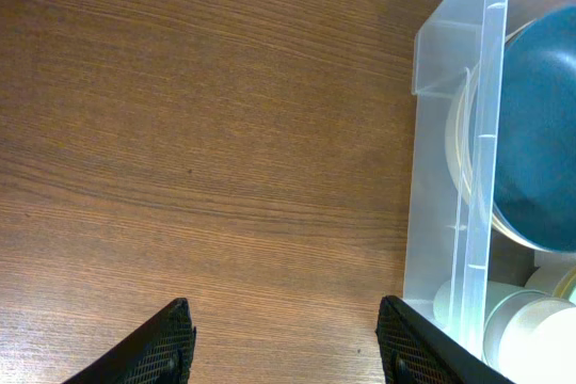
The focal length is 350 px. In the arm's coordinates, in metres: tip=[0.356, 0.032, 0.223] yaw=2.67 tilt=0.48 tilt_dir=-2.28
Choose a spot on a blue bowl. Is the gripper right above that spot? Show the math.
Blue bowl: pixel (561, 182)
Spot straight below the gripper: (257, 231)
Offset right in the picture ≈ 0.299 m
Offset up in the picture ≈ 0.049 m
Picture right, in the arm's axes = (cos(yaw), sin(yaw)) = (cos(2.67), sin(2.67)) = (-0.891, 0.454)
Picture up, in the arm's axes = (-sin(yaw), cos(yaw)) = (-0.454, -0.891)
Move = offset right × picture right + offset up × picture up = 0.299 × (-0.891, 0.454) + 0.049 × (-0.454, -0.891) = (-0.289, 0.092) m
Goal = tip + move = (0.356, 0.032) + (-0.289, 0.092) = (0.067, 0.124) m
Distance to move = √((-0.289)² + 0.092²) = 0.303 m
Lined up (within 0.02 m)? 0.303 ≥ 0.02, so no
